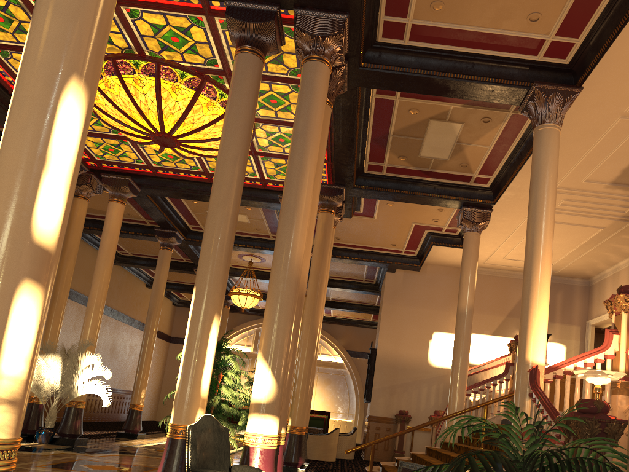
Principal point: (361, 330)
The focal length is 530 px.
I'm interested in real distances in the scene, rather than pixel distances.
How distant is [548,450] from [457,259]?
14.5 meters

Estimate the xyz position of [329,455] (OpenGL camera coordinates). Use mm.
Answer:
(-662, -3242, -13981)

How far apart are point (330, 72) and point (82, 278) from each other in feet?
48.2

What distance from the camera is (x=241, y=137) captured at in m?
6.23

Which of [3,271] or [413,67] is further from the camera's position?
[413,67]

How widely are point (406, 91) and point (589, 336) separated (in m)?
11.5

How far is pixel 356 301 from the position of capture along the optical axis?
76.0 feet

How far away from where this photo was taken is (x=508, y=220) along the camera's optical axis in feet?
42.7

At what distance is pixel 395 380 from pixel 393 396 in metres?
0.50

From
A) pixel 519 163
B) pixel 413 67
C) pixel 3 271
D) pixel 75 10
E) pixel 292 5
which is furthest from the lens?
pixel 519 163

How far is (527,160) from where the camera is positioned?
30.3 ft

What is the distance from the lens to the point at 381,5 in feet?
21.5

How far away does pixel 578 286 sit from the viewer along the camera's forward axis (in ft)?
55.7

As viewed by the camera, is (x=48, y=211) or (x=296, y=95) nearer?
(x=48, y=211)

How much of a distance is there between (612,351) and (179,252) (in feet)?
50.5

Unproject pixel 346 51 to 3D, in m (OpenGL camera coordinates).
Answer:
(-0.18, 3.62, -6.91)

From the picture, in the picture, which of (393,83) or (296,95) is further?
(296,95)

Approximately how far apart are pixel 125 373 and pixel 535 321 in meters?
20.0

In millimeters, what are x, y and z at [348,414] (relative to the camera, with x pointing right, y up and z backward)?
(-348, -4261, -27324)

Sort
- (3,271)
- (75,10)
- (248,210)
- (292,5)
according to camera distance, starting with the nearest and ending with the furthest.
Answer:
1. (3,271)
2. (75,10)
3. (292,5)
4. (248,210)

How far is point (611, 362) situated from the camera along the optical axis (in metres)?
7.04

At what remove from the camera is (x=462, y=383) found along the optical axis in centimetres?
1095

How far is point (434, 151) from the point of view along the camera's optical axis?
9.89m
